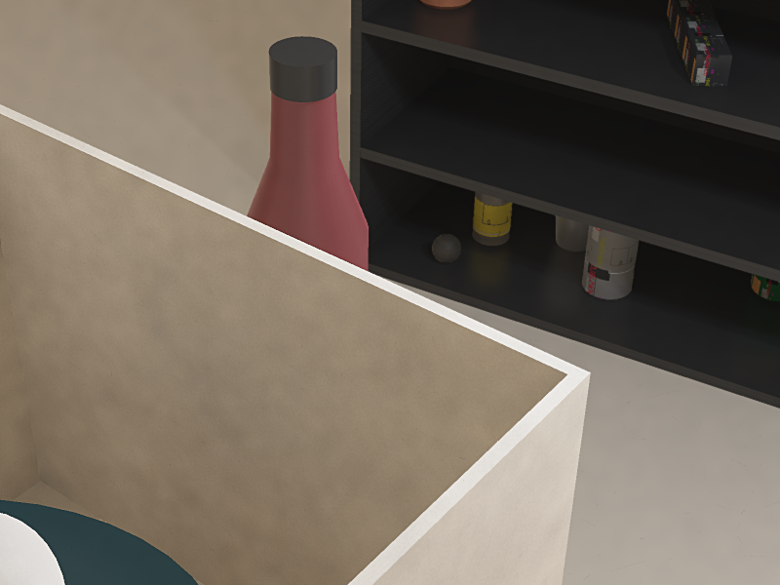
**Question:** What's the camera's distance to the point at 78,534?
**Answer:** 58.2 centimetres

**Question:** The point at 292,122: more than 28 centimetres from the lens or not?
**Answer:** yes

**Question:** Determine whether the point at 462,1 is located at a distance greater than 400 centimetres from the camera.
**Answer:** no

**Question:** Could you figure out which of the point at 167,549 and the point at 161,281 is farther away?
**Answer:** the point at 167,549

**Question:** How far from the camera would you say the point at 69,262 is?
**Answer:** 61.0 centimetres

